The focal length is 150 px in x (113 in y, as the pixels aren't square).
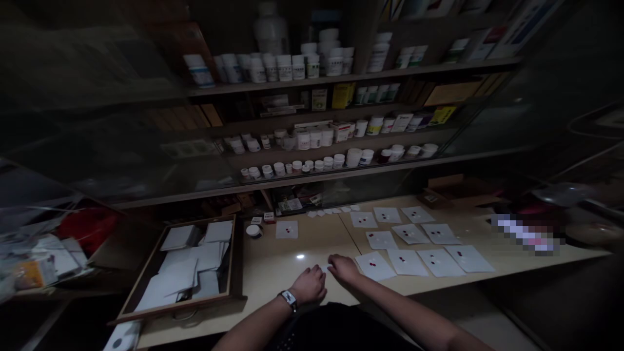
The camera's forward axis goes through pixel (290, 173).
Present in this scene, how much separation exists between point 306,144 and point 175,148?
1.363ft

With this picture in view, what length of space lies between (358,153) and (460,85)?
0.36 m

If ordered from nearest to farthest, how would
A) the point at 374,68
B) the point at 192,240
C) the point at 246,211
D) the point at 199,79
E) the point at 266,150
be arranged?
1. the point at 199,79
2. the point at 374,68
3. the point at 266,150
4. the point at 192,240
5. the point at 246,211

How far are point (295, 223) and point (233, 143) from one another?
1.741 ft

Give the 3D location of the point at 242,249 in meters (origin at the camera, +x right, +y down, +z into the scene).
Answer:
(-0.195, 0.408, 0.628)

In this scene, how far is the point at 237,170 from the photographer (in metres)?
0.53

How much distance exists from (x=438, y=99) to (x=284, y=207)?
77.1 centimetres

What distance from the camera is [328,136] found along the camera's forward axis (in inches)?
19.05

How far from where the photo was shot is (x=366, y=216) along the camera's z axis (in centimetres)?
72.1

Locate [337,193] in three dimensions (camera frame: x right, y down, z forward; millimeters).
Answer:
(232, 125, 760)

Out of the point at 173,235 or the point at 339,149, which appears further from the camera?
the point at 173,235

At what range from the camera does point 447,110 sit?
0.52m

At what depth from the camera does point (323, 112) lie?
543mm

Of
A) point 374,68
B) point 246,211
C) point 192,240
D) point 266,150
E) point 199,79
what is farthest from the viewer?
point 246,211

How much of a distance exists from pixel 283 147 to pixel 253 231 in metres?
0.46

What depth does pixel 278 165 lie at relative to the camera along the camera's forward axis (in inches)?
21.37

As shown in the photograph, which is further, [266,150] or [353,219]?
[353,219]

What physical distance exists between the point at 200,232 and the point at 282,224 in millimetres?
360

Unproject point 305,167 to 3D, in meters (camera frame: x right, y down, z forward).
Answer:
(0.054, -0.031, 0.542)

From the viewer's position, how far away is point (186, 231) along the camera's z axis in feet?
2.09

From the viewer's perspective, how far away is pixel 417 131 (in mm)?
563

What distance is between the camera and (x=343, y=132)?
504 mm

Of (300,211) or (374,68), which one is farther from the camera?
(300,211)
